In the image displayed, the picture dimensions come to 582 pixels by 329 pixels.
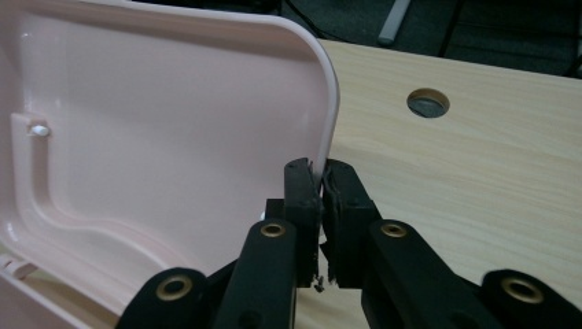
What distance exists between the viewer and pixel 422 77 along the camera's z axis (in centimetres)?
39.0

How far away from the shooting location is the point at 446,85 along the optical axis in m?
0.377

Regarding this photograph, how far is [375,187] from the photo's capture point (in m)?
0.318

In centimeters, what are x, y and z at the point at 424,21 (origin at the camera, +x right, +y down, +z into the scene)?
(63.0, -67.1, 139.0)

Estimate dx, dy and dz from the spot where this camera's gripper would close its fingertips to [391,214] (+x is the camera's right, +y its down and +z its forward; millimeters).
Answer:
(93, 44, 188)

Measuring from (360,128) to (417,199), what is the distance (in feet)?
0.354

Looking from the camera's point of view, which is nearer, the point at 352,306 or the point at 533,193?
the point at 352,306

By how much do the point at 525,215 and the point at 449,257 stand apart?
0.086 metres

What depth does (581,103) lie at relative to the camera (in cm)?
33.8

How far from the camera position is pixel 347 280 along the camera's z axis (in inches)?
3.10

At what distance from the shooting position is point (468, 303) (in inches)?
1.88

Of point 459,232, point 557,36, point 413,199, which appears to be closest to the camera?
point 459,232

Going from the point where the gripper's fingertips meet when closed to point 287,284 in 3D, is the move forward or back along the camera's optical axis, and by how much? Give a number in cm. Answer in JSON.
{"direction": "back", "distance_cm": 5.8}

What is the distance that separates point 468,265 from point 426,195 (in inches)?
2.91

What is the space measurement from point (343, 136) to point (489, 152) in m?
0.158

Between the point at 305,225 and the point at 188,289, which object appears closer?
the point at 188,289

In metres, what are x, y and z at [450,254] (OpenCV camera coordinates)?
(0.148, 0.084, 0.274)

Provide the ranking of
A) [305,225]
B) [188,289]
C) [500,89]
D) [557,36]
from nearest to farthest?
[188,289] < [305,225] < [500,89] < [557,36]

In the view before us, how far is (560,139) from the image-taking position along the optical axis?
319mm

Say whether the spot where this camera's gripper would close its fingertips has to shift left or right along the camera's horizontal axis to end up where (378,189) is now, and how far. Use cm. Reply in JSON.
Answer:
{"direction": "right", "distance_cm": 8.4}

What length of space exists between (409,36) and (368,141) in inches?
48.71

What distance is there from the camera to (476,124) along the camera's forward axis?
34.2cm

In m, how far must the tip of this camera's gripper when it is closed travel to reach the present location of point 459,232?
0.237

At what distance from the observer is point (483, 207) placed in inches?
11.50

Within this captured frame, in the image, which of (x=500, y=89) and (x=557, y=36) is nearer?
(x=500, y=89)

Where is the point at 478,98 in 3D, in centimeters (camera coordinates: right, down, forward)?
(22.9, -8.1, 36.1)

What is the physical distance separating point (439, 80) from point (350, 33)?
3.799 ft
